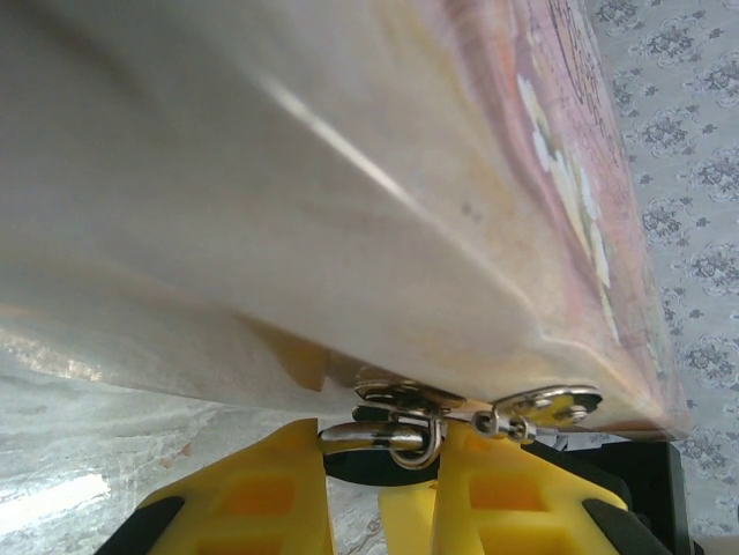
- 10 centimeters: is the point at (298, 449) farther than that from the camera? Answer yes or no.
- No.
